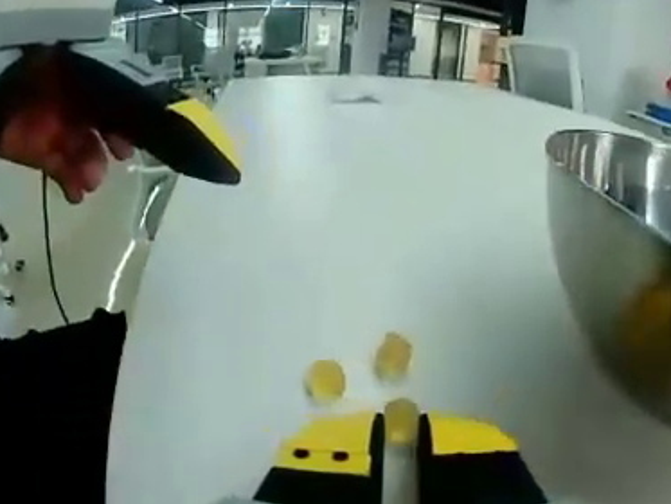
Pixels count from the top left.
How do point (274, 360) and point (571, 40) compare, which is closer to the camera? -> point (274, 360)
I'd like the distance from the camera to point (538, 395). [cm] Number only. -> 12.6
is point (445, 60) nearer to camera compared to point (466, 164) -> no
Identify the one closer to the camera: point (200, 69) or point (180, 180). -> point (180, 180)
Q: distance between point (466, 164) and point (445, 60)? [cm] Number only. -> 618.9
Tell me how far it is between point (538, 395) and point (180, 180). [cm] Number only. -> 33.4
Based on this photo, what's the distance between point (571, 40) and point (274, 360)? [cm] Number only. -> 326.0
